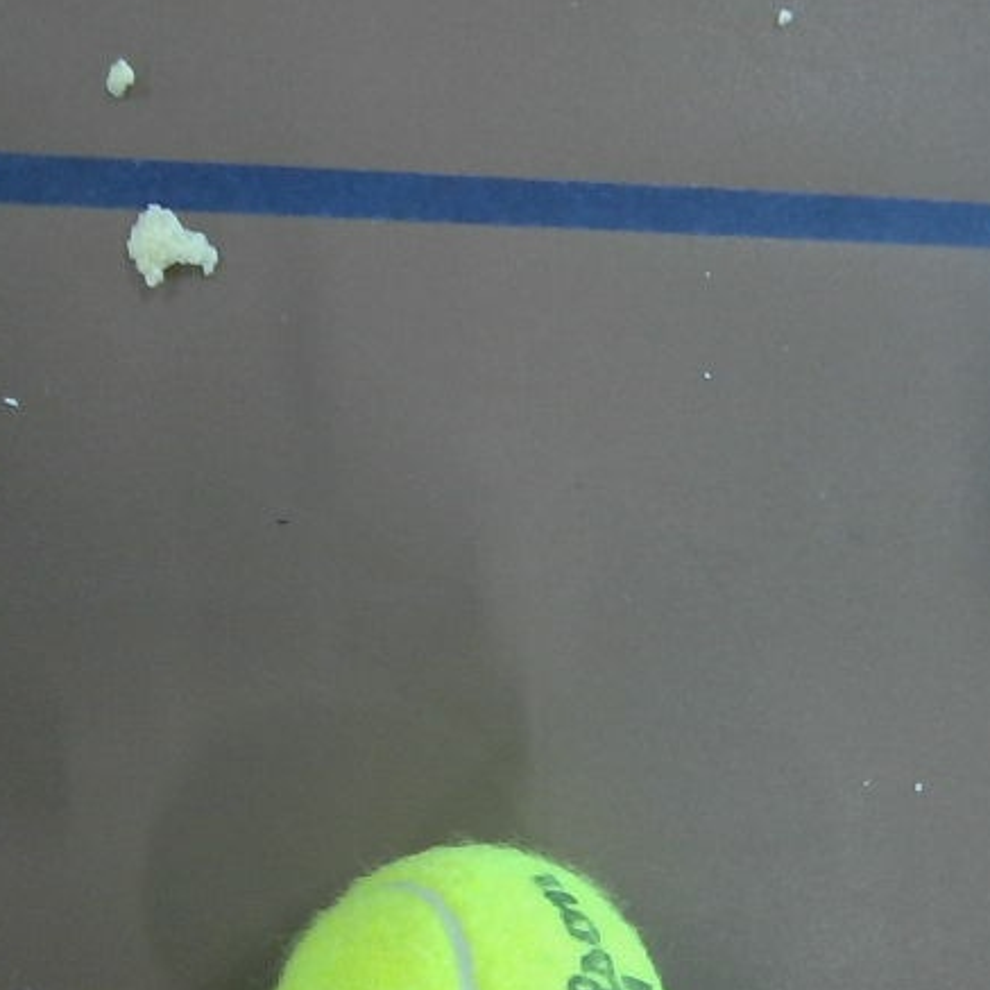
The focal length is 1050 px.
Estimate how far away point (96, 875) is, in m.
0.199
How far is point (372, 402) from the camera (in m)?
0.208
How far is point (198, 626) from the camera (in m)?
0.203
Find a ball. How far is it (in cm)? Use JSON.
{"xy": [463, 929], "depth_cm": 16.2}
